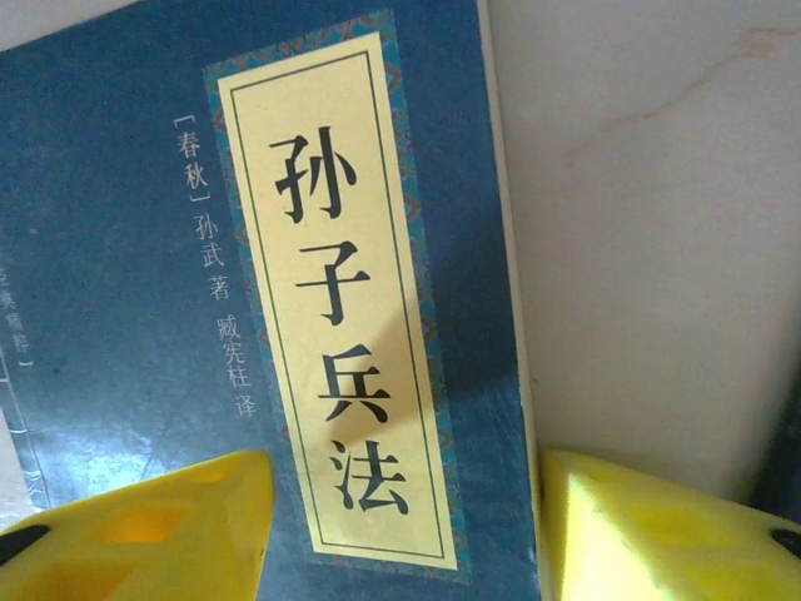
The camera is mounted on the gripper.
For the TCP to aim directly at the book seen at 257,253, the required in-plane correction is 28 mm left and 39 mm up.
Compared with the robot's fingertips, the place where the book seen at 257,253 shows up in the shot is higher.
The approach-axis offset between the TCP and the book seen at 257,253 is 16 mm.
